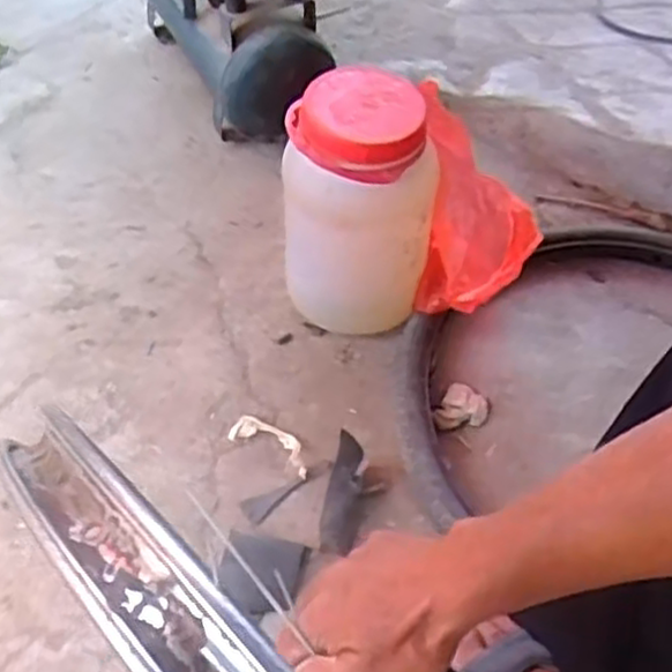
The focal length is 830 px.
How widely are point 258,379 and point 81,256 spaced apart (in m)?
0.31

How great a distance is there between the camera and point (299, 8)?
1.12 m

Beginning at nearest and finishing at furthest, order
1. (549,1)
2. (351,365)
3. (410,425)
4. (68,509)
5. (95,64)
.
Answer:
1. (68,509)
2. (410,425)
3. (351,365)
4. (95,64)
5. (549,1)

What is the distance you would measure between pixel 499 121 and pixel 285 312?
1.533ft

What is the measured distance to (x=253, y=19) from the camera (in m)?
1.11

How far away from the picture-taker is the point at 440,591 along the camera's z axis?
44.1 cm

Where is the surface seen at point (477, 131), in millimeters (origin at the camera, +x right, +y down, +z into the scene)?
(214, -310, 1256)

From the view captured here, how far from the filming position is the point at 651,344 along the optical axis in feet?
3.38

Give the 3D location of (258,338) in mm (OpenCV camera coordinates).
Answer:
(-94, 3, 1003)

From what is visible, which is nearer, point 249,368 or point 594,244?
point 249,368

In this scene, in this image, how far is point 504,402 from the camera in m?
0.96

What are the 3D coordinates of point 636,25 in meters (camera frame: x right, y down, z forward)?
(0.496, -0.511, 1.361)

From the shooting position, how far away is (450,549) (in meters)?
0.45

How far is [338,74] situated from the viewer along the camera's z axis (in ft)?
2.87

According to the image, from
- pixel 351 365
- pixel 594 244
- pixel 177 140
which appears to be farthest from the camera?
pixel 177 140

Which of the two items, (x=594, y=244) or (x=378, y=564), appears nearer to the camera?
(x=378, y=564)

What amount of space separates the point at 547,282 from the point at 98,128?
682 millimetres

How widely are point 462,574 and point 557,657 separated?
11.83 inches

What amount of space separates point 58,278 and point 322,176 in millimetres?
414

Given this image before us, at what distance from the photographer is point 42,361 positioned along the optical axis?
0.98 metres

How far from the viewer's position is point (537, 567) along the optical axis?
0.41 m

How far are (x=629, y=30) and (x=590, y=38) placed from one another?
79 millimetres

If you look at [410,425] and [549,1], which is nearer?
[410,425]
